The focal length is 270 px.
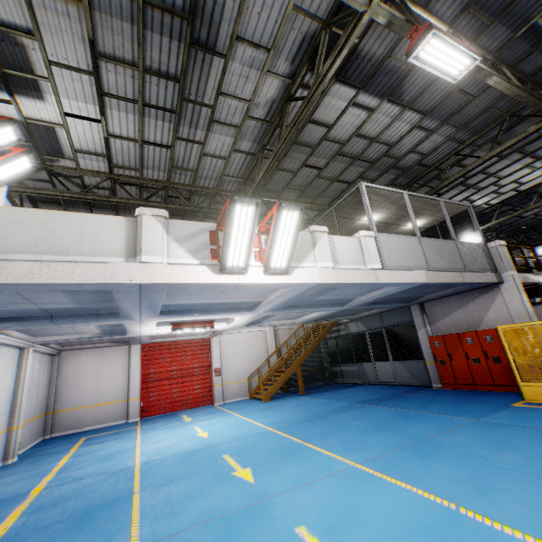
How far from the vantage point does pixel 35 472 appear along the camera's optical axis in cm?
748

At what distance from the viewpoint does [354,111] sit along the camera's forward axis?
8.50 meters

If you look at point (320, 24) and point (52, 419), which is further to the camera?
point (52, 419)

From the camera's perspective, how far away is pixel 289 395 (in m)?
15.4

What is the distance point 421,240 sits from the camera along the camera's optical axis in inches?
356

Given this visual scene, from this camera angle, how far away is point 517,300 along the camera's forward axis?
9.91 meters

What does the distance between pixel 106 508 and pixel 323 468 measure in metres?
4.05

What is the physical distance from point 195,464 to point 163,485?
3.52ft

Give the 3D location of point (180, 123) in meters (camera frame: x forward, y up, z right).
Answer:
(8.12, 4.43, -2.70)

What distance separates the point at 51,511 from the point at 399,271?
31.4 feet

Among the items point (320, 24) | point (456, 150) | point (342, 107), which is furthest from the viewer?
point (456, 150)

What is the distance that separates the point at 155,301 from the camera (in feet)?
20.9

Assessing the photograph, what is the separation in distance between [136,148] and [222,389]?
13115 millimetres

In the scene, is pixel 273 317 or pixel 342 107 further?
pixel 273 317

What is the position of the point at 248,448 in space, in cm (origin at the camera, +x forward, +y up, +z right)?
(720, -471, -60)

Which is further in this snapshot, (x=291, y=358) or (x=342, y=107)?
(x=291, y=358)

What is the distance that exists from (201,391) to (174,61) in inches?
596

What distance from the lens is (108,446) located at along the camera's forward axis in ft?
30.6

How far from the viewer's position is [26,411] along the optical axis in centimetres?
1030

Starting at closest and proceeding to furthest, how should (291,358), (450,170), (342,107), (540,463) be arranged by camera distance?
(540,463), (342,107), (450,170), (291,358)

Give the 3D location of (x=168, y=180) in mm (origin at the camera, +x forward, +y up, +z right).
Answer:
(10414, 3466, -3922)

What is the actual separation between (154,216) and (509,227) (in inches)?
981

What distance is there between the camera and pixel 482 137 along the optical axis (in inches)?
410
